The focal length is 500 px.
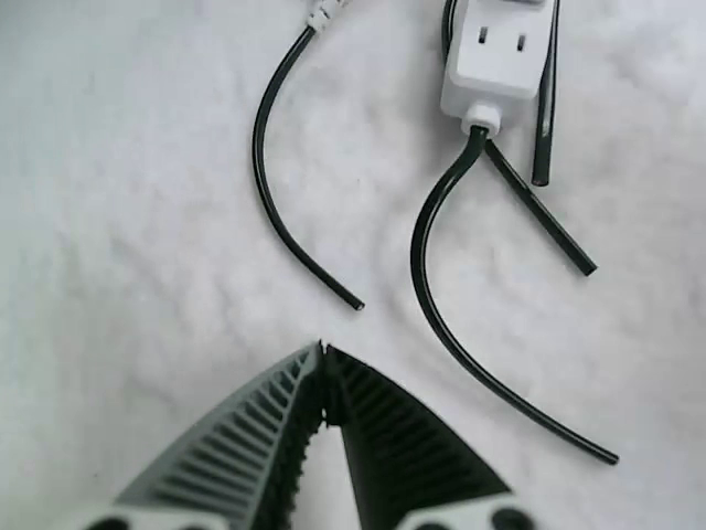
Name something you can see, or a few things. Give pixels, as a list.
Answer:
- loose black cable (260, 177)

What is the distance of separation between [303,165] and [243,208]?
28 millimetres

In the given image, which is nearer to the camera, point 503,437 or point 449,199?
point 503,437

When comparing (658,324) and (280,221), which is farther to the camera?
(280,221)

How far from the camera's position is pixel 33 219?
20.6 cm

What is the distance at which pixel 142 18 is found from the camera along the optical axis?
0.728ft

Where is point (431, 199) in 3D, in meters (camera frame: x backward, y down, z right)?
(-0.152, -0.020, 0.024)

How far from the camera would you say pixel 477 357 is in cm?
15.7

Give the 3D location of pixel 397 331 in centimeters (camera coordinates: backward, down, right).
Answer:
(-16.4, 2.2, 1.4)

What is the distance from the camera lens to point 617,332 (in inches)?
5.95

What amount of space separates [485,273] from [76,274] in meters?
0.154

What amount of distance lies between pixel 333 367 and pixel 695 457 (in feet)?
0.349

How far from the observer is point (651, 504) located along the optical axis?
139 mm

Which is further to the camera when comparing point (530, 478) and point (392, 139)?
point (392, 139)

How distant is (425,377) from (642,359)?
64mm

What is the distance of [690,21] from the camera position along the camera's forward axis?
169 millimetres

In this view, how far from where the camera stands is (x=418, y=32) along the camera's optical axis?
191 mm

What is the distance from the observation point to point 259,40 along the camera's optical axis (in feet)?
0.673
